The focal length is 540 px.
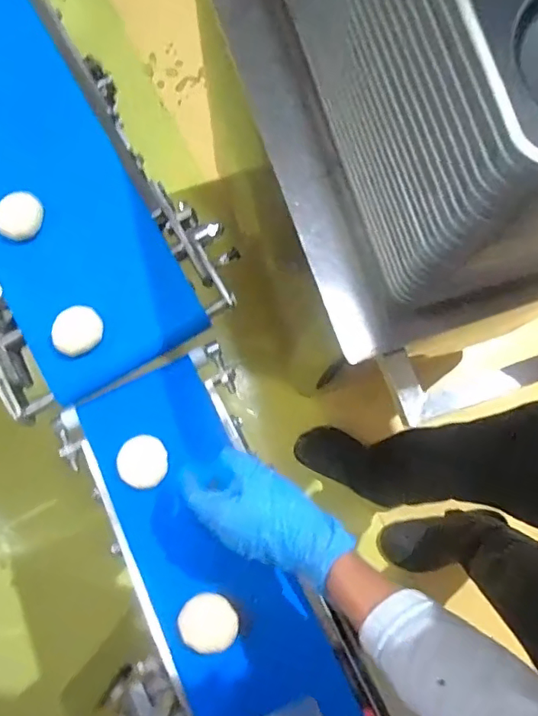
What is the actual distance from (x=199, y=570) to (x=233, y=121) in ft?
2.895

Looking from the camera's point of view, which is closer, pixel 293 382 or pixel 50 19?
pixel 50 19

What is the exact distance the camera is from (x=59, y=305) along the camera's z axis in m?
0.622

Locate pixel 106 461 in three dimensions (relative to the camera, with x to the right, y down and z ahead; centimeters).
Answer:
(-18.2, 11.6, 59.7)

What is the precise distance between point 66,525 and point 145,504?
730 mm

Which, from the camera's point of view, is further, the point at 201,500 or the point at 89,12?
the point at 89,12

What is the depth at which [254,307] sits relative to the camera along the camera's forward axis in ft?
4.183

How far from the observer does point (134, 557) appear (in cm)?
56.5

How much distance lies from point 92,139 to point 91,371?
0.968ft

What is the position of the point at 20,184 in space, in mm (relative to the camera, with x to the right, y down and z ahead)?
(-308, -215, 660)

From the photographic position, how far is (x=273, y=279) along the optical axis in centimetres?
126.4

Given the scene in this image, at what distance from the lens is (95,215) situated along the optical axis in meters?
0.656

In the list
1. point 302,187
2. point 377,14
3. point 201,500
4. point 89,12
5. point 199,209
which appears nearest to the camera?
point 377,14

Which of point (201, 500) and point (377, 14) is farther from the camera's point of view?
point (201, 500)

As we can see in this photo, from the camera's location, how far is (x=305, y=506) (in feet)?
1.489

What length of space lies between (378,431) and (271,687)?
33.04 inches

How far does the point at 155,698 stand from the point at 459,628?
1.249 feet

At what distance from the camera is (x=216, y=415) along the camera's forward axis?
619 millimetres

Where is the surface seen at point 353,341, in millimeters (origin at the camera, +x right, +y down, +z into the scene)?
(81, -16, 526)

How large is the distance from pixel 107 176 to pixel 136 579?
471 mm

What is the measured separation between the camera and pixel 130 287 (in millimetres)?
633

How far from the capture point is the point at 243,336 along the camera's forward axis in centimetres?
127.7

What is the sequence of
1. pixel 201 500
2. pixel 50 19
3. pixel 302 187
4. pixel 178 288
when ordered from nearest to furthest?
pixel 201 500 < pixel 302 187 < pixel 178 288 < pixel 50 19
